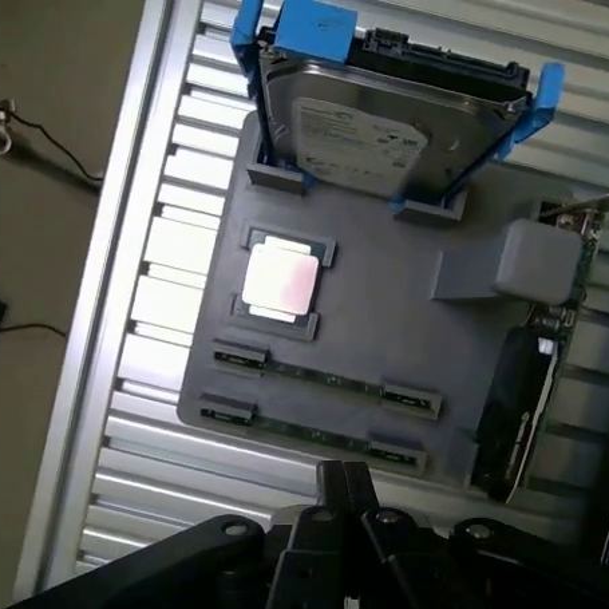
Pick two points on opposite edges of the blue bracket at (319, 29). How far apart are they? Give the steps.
Actual size: about 2.6 cm
Edge pixels: (279, 20), (351, 37)
Apparent size = sqrt((351 - 279)^2 + (37 - 20)^2) = 74 px
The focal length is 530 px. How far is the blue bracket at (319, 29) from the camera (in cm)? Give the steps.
Depth = focal length * actual size / apparent size = 530 * 2.6 / 74 = 18.6 cm
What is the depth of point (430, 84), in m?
0.187
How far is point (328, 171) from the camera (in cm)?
30.5
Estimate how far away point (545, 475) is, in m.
0.350
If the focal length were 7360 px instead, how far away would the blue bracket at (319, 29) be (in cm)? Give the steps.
Depth = focal length * actual size / apparent size = 7360 * 2.6 / 74 = 258.6 cm
